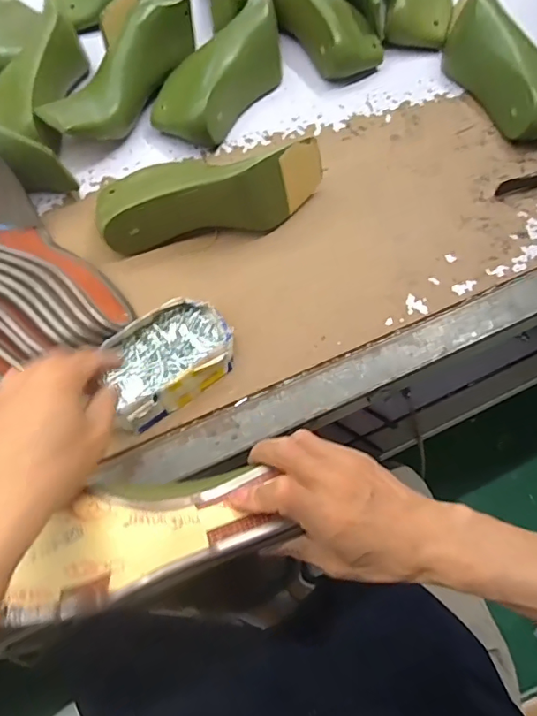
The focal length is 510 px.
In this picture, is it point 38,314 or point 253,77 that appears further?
point 253,77

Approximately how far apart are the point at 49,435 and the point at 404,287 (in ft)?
1.137

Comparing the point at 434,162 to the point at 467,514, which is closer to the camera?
the point at 467,514

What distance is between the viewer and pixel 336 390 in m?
0.444

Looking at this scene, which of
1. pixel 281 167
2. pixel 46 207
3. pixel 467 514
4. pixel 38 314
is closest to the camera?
pixel 467 514

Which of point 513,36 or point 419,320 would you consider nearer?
point 419,320

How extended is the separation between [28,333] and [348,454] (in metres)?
0.282

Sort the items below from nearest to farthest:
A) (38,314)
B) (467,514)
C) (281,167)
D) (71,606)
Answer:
1. (71,606)
2. (467,514)
3. (38,314)
4. (281,167)

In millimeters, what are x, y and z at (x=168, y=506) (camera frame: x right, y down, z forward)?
(-64, 95, 329)

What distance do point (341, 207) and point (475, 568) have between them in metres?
0.370

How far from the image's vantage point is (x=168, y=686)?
50.5 centimetres

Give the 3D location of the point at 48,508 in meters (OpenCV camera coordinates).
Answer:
(-0.116, 0.079, 0.270)

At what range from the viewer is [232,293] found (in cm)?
49.2

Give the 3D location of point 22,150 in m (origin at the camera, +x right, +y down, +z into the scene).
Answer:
(-0.232, -0.196, 0.485)

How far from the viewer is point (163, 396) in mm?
418

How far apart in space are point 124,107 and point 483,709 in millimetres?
696

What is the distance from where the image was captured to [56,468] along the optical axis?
278mm

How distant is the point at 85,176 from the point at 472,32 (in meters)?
0.471

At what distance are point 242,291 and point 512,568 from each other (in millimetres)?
316

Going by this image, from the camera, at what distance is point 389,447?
2.662ft

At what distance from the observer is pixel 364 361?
458 millimetres

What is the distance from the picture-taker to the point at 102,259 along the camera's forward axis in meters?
0.509

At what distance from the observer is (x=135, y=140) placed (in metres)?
0.582
